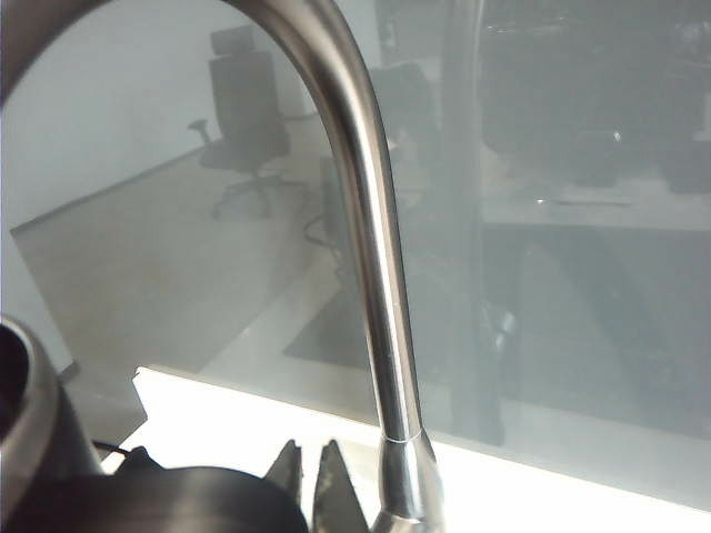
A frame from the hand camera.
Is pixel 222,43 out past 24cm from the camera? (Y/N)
Y

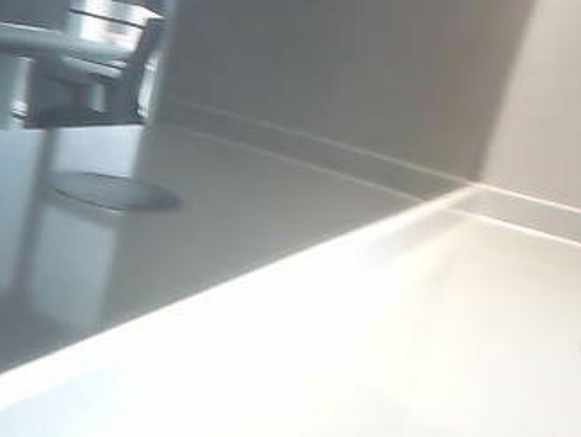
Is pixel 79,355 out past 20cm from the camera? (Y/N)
Y

